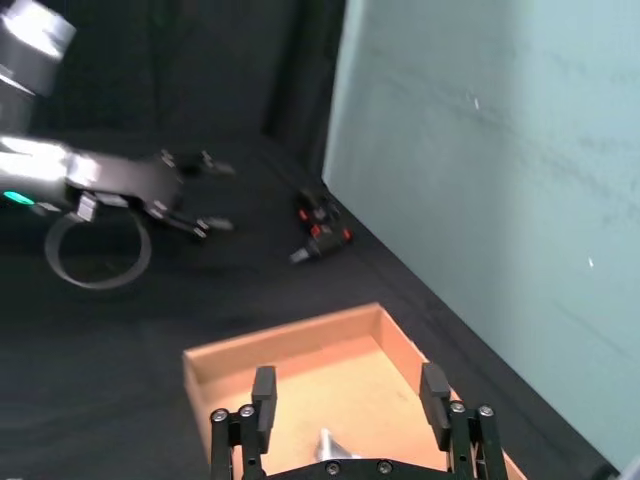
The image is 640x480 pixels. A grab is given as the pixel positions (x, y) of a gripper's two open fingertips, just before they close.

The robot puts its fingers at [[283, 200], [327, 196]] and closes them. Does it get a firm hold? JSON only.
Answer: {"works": false, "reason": "slips"}

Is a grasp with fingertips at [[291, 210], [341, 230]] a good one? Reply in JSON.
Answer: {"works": false, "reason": "slips"}

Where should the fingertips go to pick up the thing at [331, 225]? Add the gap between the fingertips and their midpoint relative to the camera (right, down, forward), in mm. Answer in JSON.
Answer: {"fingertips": [[302, 229], [351, 225]], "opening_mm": 83, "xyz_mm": [12, -19, 581]}

